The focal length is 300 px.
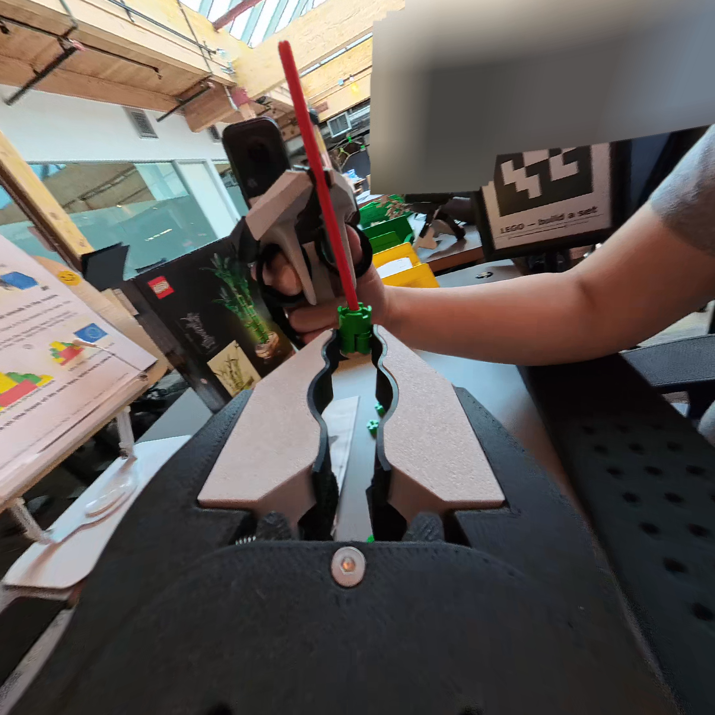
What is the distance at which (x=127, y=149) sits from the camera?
455.6cm

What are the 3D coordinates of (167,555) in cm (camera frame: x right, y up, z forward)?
(-3.5, -3.6, 5.5)

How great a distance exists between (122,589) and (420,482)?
5.8cm

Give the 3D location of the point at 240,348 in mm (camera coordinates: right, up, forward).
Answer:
(-197, 15, 506)

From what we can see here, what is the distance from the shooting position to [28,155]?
11.129 feet

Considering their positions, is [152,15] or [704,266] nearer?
[704,266]

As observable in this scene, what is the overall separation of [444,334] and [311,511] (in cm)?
21.9

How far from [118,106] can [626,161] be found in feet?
22.253

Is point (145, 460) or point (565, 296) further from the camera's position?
point (145, 460)

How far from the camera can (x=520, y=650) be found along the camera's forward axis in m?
0.041

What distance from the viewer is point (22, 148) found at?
334.8 cm

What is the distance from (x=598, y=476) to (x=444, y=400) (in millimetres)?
224

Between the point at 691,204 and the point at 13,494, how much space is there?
0.662 m

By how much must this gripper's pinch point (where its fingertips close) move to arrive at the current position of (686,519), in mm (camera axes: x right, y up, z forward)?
(210, -117, 38)

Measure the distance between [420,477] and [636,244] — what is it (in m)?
0.336

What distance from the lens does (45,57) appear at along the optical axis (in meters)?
3.493

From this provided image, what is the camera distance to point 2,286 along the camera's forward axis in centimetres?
36.8

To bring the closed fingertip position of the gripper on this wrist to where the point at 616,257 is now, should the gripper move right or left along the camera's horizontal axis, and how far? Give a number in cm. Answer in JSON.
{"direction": "right", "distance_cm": 24.4}

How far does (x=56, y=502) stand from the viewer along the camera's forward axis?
182.2 centimetres

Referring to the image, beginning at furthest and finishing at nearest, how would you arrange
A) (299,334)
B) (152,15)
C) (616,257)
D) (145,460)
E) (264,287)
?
(152,15), (145,460), (616,257), (299,334), (264,287)

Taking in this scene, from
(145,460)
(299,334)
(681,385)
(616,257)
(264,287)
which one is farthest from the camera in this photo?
(145,460)

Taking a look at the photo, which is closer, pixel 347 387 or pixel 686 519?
pixel 686 519

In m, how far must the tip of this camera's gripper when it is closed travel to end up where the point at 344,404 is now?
0.311

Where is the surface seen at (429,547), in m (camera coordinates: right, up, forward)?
(0.013, -0.033, 0.053)

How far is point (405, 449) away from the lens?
0.075 metres

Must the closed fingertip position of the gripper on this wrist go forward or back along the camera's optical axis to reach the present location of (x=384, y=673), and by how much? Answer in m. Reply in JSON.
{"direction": "back", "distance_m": 0.113}

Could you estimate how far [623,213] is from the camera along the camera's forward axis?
507 mm
